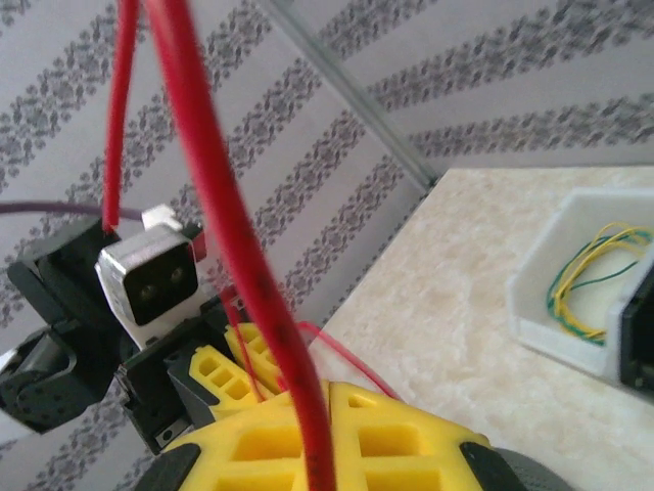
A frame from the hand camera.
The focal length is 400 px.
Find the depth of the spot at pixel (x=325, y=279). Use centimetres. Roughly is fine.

I'd say 88 cm.

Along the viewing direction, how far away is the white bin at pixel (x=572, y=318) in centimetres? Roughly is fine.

The camera is 42 cm from the white bin at pixel (x=572, y=318).

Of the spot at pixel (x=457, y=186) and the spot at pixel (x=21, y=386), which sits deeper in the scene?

That would be the spot at pixel (x=457, y=186).

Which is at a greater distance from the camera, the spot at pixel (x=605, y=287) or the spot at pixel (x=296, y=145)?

I think the spot at pixel (x=296, y=145).

